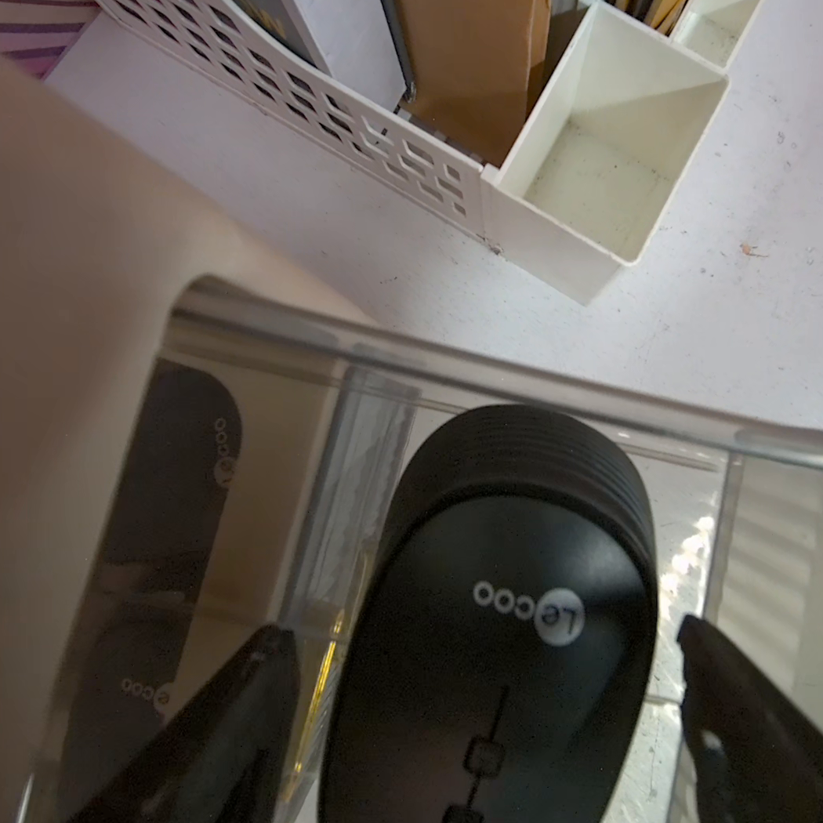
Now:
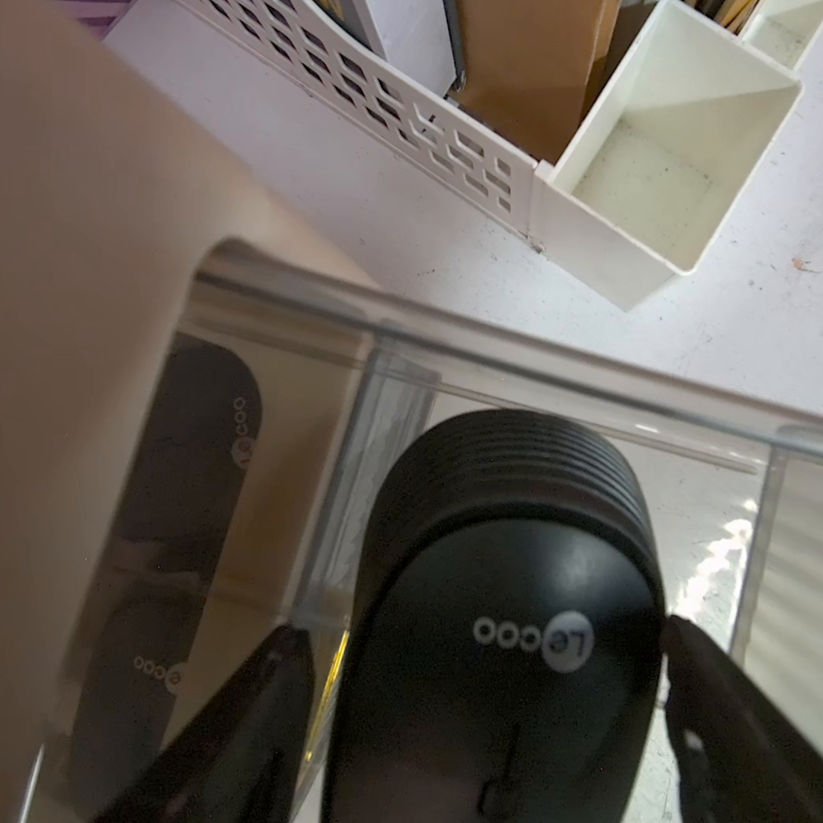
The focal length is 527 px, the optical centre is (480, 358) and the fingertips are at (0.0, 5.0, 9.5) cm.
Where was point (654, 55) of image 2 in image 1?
[591, 57]
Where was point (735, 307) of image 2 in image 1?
[689, 295]
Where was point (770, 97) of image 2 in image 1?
[701, 92]
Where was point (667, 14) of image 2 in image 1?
[599, 18]
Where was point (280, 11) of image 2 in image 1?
[226, 34]
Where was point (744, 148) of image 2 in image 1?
[683, 142]
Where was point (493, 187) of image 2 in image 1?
[447, 193]
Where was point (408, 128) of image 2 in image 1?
[361, 140]
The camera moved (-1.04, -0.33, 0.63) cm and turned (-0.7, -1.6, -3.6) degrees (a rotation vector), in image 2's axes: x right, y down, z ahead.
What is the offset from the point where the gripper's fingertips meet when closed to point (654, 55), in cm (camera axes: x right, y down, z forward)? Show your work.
In image 1: (591, 57)
Lens distortion: small
Without the rotation = (591, 57) rotated by (0.7, 1.6, 3.6) degrees = (627, 54)
Parallax in x = 627 − 654 = -27 px
Pixels from centre = 627 − 480 = 147 px
Depth = (focal length × move right − pixels from centre × move ahead) / parallax = (527 × (-1.04) − 147 × 0.63) / (-27) = (-548.08 − 92.61) / (-27) = -640.69 / (-27) = 23.7 cm
Right of the camera ≈ 7.8 cm
Down from the camera ≈ -12.8 cm
From the fingertips = (right, down, depth) − fingertips = (7.8, -12.8, 23.7) − (0.0, 5.0, 9.5) = (7.8, -17.8, 14.2) cm
Would the fingertips close on that exact spot? no
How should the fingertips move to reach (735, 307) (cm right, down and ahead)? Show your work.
In image 1: (689, 295)
Lens distortion: small
Without the rotation = (689, 295) rotated by (0.7, 1.6, 3.6) degrees = (710, 302)
Parallax in x = 710 − 735 = -25 px
Pixels from centre = 710 − 480 = 230 px
Depth = (focal length × move right − pixels from centre × move ahead) / parallax = (527 × (-1.04) − 230 × 0.63) / (-25) = (-548.08 − 144.9) / (-25) = -692.98 / (-25) = 27.7 cm
Right of the camera ≈ 13.4 cm
Down from the camera ≈ -2.5 cm
From the fingertips = (right, down, depth) − fingertips = (13.4, -2.5, 27.7) − (0.0, 5.0, 9.5) = (13.4, -7.5, 18.2) cm
Would the fingertips close on that exact spot? no
